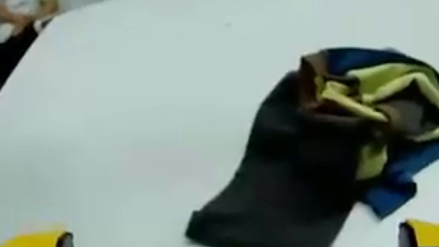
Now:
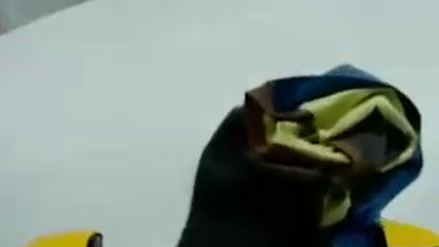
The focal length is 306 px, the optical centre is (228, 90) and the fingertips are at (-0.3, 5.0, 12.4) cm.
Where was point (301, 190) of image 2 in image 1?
[344, 139]
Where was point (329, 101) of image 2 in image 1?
[374, 70]
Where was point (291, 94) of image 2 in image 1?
[342, 61]
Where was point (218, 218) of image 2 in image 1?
[268, 161]
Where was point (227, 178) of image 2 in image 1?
[279, 127]
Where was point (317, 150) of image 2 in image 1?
[361, 107]
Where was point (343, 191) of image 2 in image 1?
[381, 145]
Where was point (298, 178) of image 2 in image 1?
[342, 126]
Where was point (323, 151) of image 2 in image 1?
[366, 109]
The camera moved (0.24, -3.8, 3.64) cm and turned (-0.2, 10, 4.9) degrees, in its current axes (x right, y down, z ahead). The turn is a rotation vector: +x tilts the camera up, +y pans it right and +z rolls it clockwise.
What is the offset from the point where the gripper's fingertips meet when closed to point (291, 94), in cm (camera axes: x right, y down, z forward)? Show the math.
In image 1: (342, 61)
Lens distortion: small
With the camera's turn undone = (342, 61) rotated by (0.2, -10, -4.9) degrees = (282, 54)
Disparity in y = 54 − 94 = -40 px
Pixels from centre = 54 − 90 = -36 px
Depth = (focal length × move down − pixels from centre × move ahead) ÷ disparity = (306 × (-3.8) − (-36) × 3.64) ÷ (-40) = (-1162.8 − (-131.04)) ÷ (-40) = -1031.76 ÷ (-40) = 25.8 cm
Right of the camera = (x − centre x) × depth ÷ focal length = (291 − 228) × 25.8 ÷ 306 = 5.3 cm
Down from the camera = (y − centre y) × depth ÷ focal length = (94 − 90) × 25.8 ÷ 306 = 0.3 cm
Offset = (right, down, depth) − fingertips = (5.3, 0.3, 25.8) − (-0.3, 5.0, 12.4) = (5.6, -4.7, 13.4) cm
If I closed now, would that point be between the fingertips? no
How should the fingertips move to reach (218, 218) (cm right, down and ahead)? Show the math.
In image 1: (268, 161)
Lens distortion: too large to triangulate
Depth by eye ≈ 22.4 cm
Right of the camera ≈ -0.8 cm
Down from the camera ≈ 10.1 cm
Offset = (right, down, depth) − fingertips = (-0.8, 10.1, 22.4) − (-0.3, 5.0, 12.4) = (-0.5, 5.1, 10.0) cm
If I closed now, would that point be between the fingertips? no
